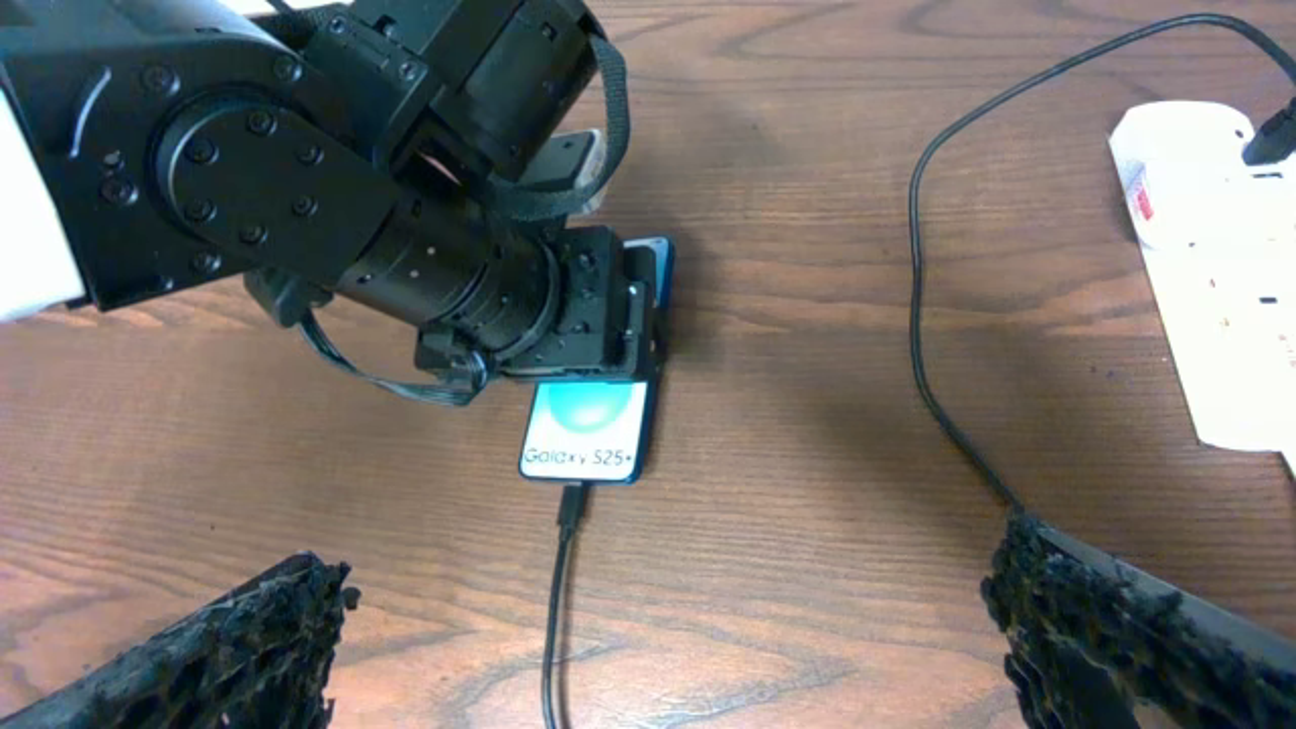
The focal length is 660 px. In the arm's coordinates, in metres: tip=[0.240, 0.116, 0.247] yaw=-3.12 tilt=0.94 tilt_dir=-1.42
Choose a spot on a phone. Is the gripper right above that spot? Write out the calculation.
Phone: at (592, 416)
Going straight down, the gripper lands at: (733, 686)
Offset right in the picture ≈ -0.067 m
Offset up in the picture ≈ 0.132 m
Picture right, in the arm's axes = (cos(yaw), sin(yaw)) = (cos(-3.12), sin(-3.12)) = (-1.000, -0.022)
Picture up, in the arm's axes = (-sin(yaw), cos(yaw)) = (0.022, -1.000)
Move = offset right × picture right + offset up × picture up = -0.067 × (-1.000, -0.022) + 0.132 × (0.022, -1.000) = (0.070, -0.131) m
Goal = tip + move = (0.240, 0.116) + (0.070, -0.131) = (0.310, -0.015) m
Distance to move = √(0.070² + (-0.131)²) = 0.149 m
Lined up (within 0.02 m)? 0.149 ≥ 0.02, so no
